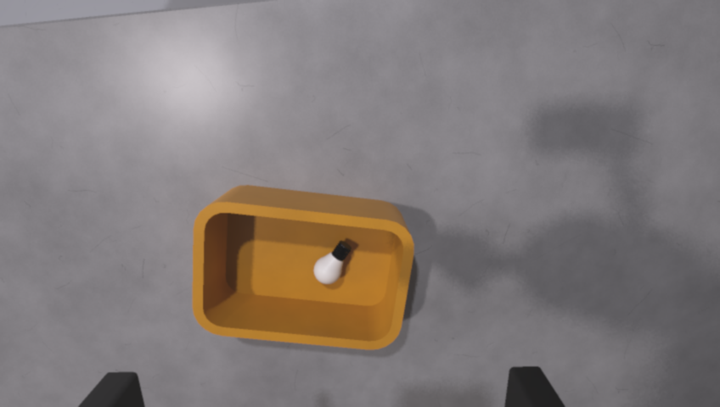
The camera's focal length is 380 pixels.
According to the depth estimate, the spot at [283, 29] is 0.27 meters from the camera.
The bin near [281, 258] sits 0.31 meters from the camera.
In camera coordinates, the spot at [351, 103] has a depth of 0.28 meters.
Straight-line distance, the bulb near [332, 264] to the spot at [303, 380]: 0.13 meters.
